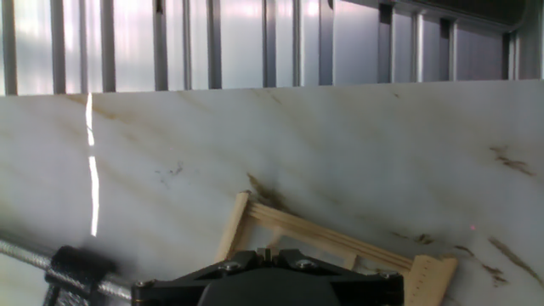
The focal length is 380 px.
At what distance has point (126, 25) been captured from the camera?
11.14 inches

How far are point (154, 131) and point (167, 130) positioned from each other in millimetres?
10

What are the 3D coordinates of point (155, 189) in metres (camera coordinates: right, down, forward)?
(-0.089, 0.030, 0.286)

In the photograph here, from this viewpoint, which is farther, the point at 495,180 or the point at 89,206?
the point at 89,206

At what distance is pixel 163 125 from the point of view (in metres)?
0.283

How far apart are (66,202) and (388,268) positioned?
0.241 m

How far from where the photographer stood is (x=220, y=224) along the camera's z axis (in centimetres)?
28.2

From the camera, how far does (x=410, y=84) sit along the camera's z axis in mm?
263

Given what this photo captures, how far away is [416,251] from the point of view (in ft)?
0.881

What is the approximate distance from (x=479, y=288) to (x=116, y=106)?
0.289 metres

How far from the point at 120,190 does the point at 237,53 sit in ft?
0.440

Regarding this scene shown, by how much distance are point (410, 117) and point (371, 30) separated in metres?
0.066

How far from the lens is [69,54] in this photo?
28.8 cm

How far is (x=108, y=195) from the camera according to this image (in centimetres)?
29.0

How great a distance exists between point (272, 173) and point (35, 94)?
189 millimetres

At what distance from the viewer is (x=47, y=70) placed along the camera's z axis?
28.9cm

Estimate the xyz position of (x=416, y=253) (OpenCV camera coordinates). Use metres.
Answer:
(0.098, 0.073, 0.269)

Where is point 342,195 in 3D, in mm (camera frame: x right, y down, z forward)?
(48, 32, 272)

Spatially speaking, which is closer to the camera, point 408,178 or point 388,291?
point 388,291

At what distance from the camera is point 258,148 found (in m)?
0.276

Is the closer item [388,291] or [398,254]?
[388,291]

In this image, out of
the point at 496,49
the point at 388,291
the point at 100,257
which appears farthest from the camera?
the point at 100,257

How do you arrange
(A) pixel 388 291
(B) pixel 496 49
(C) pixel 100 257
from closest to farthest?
(A) pixel 388 291 → (B) pixel 496 49 → (C) pixel 100 257
